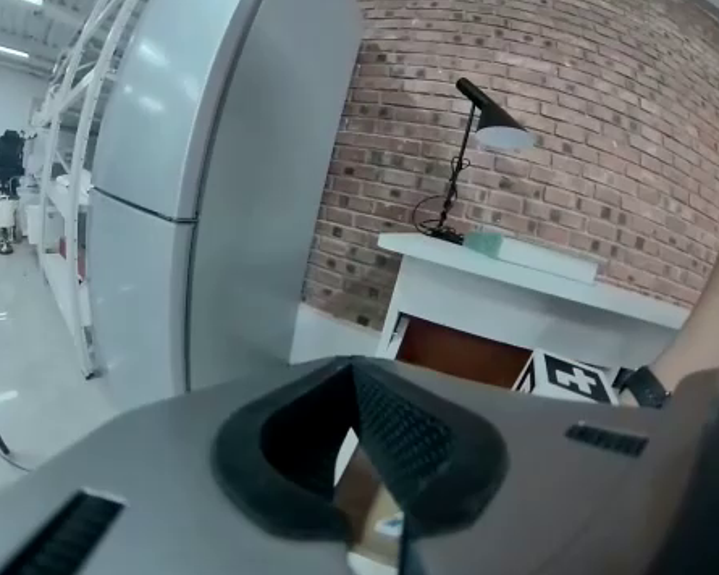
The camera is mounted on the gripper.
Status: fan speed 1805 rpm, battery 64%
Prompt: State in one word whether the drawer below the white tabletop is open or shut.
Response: Open

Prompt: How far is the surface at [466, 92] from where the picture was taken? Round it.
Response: 55 centimeters

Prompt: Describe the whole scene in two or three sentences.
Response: A tall, pale grey refrigerator stands beside a brick wall, next to a white piece of furniture with a black lamp and a pale box on top. A person's arm with a dark wristband reaches in from the right, near a white box with a black and white marker pattern. White shelving and a shiny floor are visible on the left, and a dark gripper fills the bottom of the view.

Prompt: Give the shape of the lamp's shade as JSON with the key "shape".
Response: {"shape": "cone"}

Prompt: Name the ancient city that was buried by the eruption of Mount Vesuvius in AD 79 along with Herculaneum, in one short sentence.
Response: The city was Pompeii.

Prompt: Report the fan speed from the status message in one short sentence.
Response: The fan speed is 1805 rpm.

